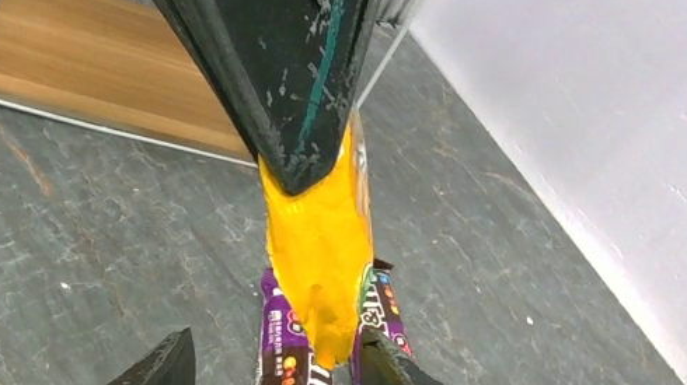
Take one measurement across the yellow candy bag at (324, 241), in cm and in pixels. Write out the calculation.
Actual size ≈ 2.5 cm
Endpoints: (266, 247), (371, 237)
Apparent size = √((371 − 266)² + (247 − 237)²) = 105 px
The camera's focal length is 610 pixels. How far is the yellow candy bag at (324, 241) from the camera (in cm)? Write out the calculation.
Depth = focal length × actual size ÷ apparent size = 610 × 2.5 ÷ 105 = 14.5 cm
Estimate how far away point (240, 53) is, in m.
0.111
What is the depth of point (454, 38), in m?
0.810
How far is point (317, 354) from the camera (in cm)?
15.0
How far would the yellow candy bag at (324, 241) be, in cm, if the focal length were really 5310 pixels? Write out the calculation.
Depth = focal length × actual size ÷ apparent size = 5310 × 2.5 ÷ 105 = 126.4 cm
